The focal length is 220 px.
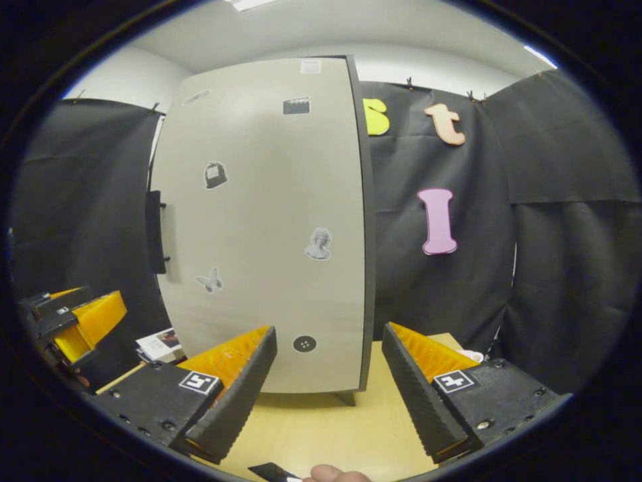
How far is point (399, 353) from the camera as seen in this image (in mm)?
104

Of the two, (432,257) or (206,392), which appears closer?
(206,392)

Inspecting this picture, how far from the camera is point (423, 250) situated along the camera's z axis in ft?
2.58

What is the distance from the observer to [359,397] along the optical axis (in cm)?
41.8

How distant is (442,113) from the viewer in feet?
2.43

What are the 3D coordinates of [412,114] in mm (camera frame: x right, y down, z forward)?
(425, -678, 772)

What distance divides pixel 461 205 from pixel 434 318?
57.2 centimetres

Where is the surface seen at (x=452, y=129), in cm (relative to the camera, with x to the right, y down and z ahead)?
(61.3, -60.2, 74.0)

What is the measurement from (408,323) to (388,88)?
1.27 metres

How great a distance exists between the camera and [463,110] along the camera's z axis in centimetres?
71.4

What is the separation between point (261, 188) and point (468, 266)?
888mm

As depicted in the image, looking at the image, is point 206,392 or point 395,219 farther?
point 395,219

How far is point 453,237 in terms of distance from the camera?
2.522 ft

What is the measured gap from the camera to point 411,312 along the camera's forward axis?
0.81 m

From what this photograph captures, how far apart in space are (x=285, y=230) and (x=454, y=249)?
30.66 inches

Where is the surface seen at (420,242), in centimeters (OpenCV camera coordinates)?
(39.5, 0.6, 79.1)

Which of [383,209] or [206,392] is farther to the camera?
[383,209]

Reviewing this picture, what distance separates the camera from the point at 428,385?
0.07 metres

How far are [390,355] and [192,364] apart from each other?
12.4cm

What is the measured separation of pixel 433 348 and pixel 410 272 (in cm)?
76.4

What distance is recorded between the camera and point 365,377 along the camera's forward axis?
0.32 metres
